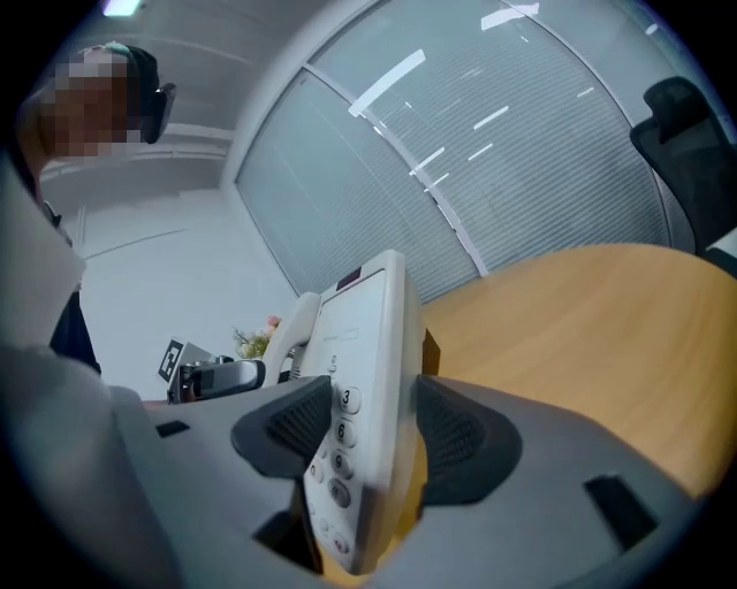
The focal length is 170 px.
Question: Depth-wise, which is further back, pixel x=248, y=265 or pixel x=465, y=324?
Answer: Pixel x=248, y=265

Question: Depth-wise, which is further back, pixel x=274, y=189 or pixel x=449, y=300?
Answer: Pixel x=274, y=189

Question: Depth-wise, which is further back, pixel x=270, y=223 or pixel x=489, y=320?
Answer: Pixel x=270, y=223

